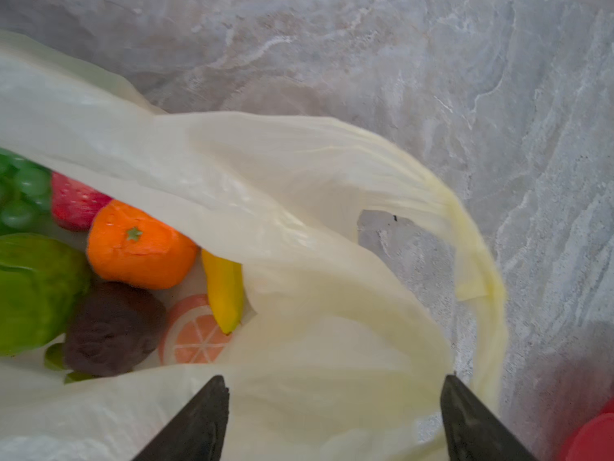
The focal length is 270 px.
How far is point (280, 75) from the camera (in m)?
0.28
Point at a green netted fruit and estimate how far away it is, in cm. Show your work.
Pixel: (13, 294)
Edge pixels: (23, 233), (23, 351)
Size in pixels = 351 - 233 = 118 px
True size: about 7.4 cm
Depth = focal length * true size / size in pixels = 270 * 7.4 / 118 = 16.9 cm
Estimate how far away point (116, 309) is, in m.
0.18
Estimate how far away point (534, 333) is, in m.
0.28
